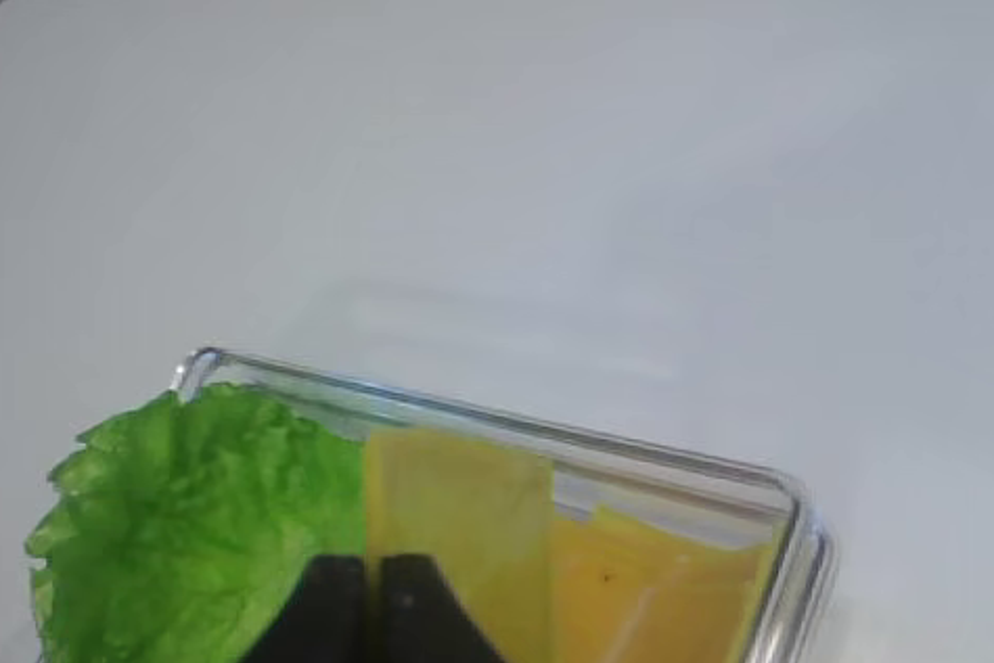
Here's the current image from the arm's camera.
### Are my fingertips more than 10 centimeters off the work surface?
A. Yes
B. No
A

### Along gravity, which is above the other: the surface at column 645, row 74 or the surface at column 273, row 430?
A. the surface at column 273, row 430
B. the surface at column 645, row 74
A

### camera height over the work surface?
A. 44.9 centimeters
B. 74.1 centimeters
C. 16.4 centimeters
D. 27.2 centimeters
D

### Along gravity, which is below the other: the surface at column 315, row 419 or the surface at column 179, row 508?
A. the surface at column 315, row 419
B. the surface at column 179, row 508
A

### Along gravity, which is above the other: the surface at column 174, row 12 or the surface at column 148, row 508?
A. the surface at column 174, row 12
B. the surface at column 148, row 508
B

